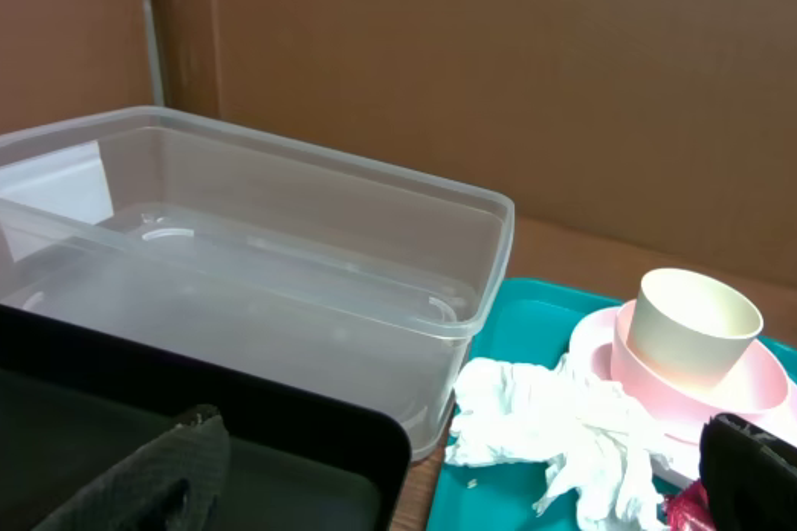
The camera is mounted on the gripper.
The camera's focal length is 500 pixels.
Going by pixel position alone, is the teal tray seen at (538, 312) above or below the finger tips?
Above.
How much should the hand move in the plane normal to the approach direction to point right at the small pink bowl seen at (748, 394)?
0.18m to the right, 0.15m down.
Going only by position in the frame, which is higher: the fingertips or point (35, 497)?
The fingertips.
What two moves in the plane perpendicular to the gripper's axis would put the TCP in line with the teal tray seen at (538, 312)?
0.06m to the right, 0.16m down.
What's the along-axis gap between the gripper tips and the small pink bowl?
0.18m.
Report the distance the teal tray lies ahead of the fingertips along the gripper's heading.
0.30m.
